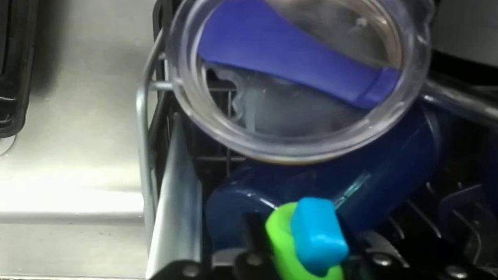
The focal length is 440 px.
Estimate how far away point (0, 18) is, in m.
0.461
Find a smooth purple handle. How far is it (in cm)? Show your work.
Pixel: (252, 40)
Edges: (207, 20), (398, 78)
Size in the image = sqrt((398 - 207)^2 + (78 - 20)^2) = 200 px
True size ≈ 7.1 cm
Distance from the camera = focal length * true size / size in the image = 440 * 7.1 / 200 = 15.6 cm
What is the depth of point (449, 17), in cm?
13.9
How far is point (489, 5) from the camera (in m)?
0.124
